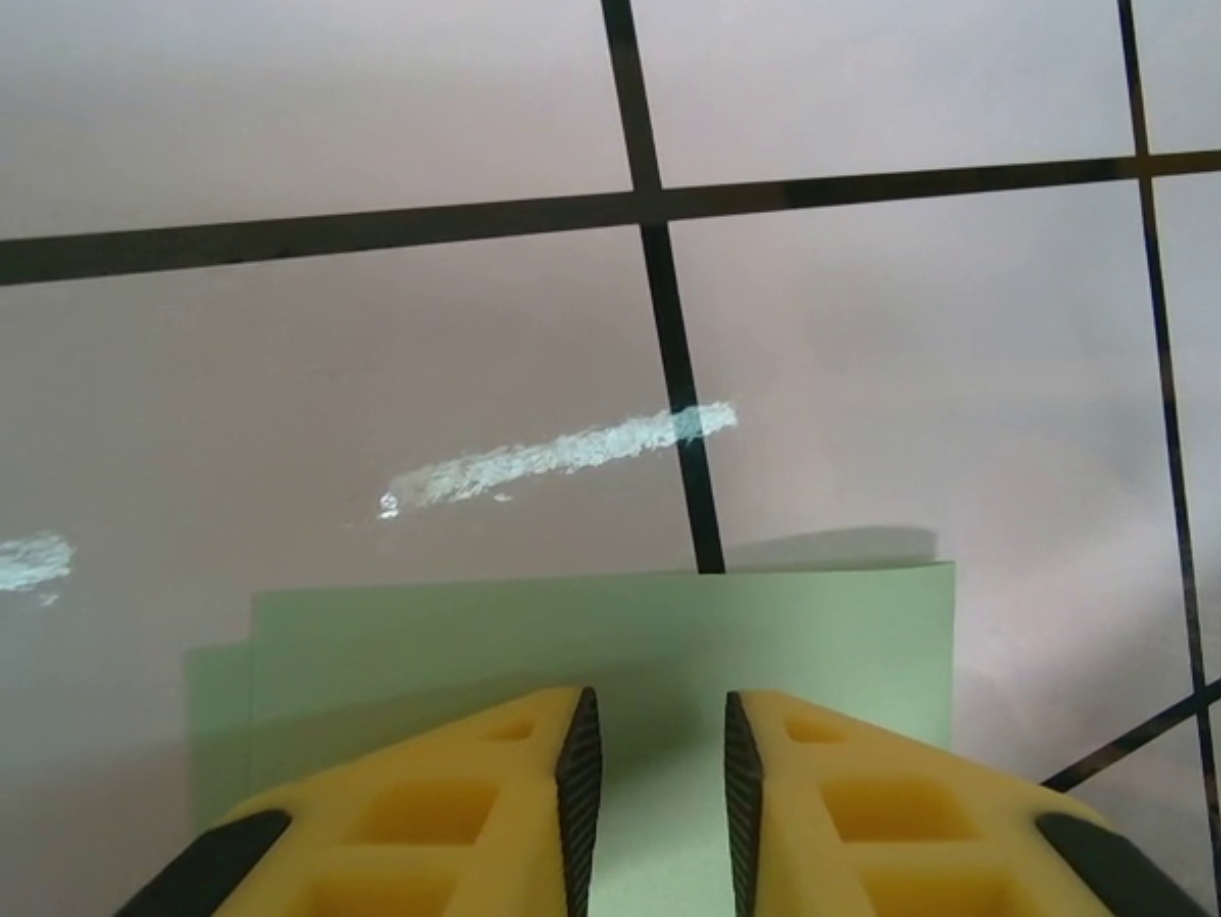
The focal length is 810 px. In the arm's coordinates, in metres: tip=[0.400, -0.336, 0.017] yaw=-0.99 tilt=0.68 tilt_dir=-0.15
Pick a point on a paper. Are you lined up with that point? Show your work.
Paper: pixel (817, 642)
Where the gripper would land, going straight down: (641, 712)
Gap right in the picture ≈ 0.026 m
Gap up in the picture ≈ 0.005 m
Picture right, in the arm's axes = (cos(yaw), sin(yaw)) = (cos(-0.99), sin(-0.99)) = (0.549, -0.836)
Picture up, in the arm's axes = (-sin(yaw), cos(yaw)) = (0.836, 0.549)
Move = gap right · picture right + gap up · picture up = 0.026 · (0.549, -0.836) + 0.005 · (0.836, 0.549) = (0.018, -0.019) m
New position = tip + move = (0.400, -0.336) + (0.018, -0.019) = (0.418, -0.355) m
Length of the move = √(0.018² + (-0.019)²) = 0.026 m
Lined up (within 0.02 m)? 0.026 ≥ 0.02, so no
